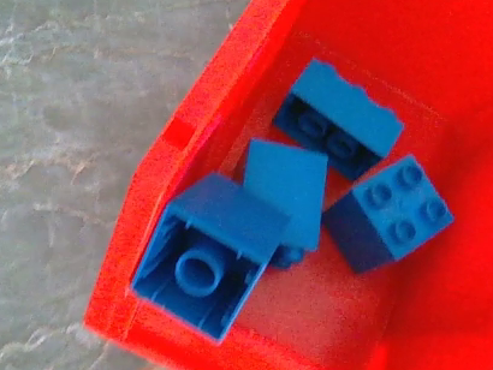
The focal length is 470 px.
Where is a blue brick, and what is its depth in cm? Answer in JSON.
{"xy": [217, 238], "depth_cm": 13.0}
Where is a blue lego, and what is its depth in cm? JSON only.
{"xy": [390, 214], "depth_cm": 18.1}
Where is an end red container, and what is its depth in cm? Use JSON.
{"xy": [489, 65], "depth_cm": 19.9}
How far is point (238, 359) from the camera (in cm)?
15.4
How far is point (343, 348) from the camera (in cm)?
20.2
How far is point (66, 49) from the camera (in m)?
0.207
